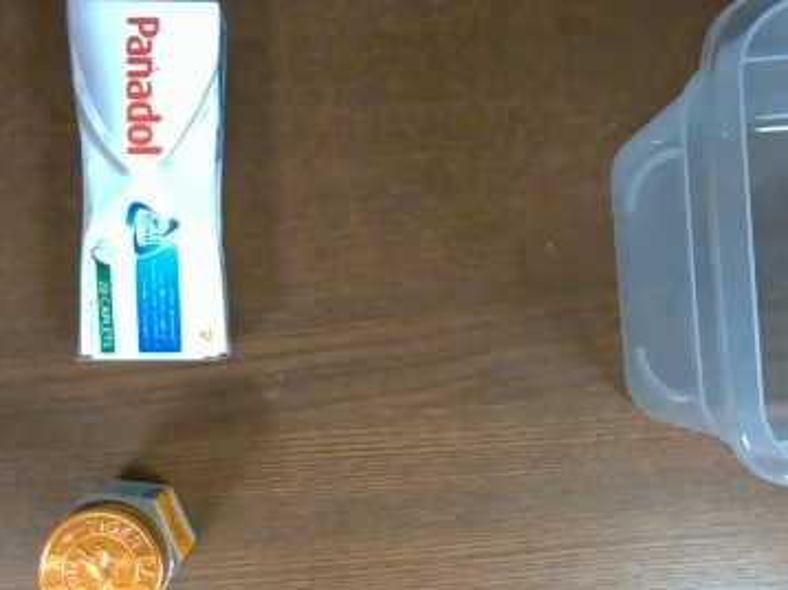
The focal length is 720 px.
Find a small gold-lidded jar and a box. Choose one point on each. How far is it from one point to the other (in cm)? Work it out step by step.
Small gold-lidded jar: pixel (117, 547), depth ≈ 22.2 cm
Box: pixel (148, 45), depth ≈ 23.6 cm
Difference in the image plane ≈ 16.4 cm
Depth difference = 23.6 - 22.2 = 1.4 cm
Total distance = √(difference in the image plane² + depth difference²) = √(16.4² + 1.4²) = 16.5 cm
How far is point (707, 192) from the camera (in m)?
0.197
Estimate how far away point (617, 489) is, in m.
0.291
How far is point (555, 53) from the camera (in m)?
0.281
